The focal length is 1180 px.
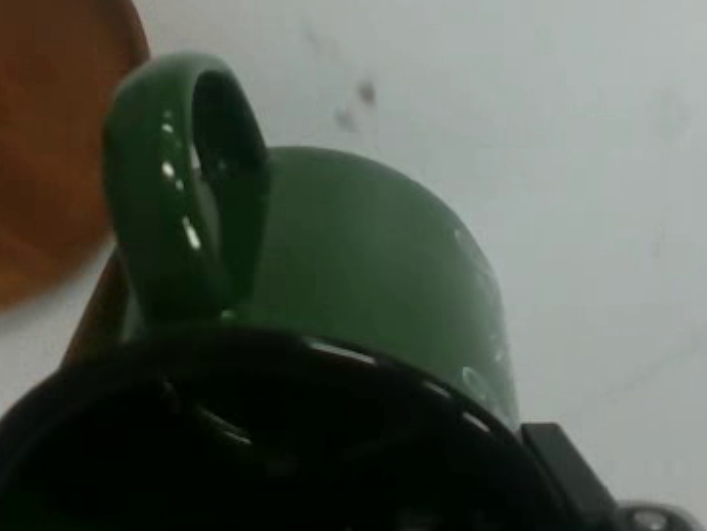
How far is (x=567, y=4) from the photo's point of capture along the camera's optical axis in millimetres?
397

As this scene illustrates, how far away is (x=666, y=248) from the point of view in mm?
381

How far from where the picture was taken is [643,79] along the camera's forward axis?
391 millimetres

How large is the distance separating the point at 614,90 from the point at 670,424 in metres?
0.110

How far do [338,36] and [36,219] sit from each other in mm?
121

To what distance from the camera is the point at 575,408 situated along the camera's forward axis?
37.7 centimetres

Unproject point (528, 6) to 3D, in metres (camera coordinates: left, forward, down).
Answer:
(-0.058, 0.399, -0.087)

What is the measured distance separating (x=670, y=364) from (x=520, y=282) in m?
0.053

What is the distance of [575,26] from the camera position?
39.6 centimetres

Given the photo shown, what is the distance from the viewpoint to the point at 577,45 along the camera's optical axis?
0.395 metres

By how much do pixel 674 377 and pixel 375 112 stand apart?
130 mm

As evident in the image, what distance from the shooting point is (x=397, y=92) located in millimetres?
399

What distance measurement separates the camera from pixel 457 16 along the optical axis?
0.401 metres

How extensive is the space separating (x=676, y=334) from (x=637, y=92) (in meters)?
0.080

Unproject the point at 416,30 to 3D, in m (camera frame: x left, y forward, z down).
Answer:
(-0.021, 0.401, -0.080)

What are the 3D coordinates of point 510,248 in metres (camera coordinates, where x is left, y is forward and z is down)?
(-0.051, 0.387, -0.005)

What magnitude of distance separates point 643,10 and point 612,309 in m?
0.100

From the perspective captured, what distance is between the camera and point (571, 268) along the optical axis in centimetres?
38.4
